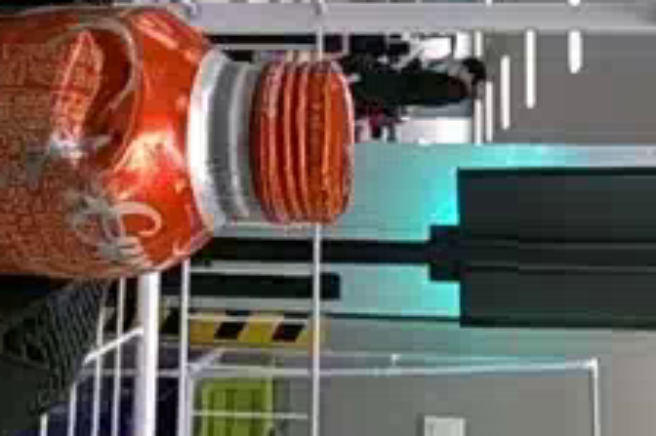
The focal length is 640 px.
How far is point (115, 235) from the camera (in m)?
0.13
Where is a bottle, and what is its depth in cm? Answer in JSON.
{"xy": [48, 141], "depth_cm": 12.2}
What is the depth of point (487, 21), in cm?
36.2
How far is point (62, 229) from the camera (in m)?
0.13
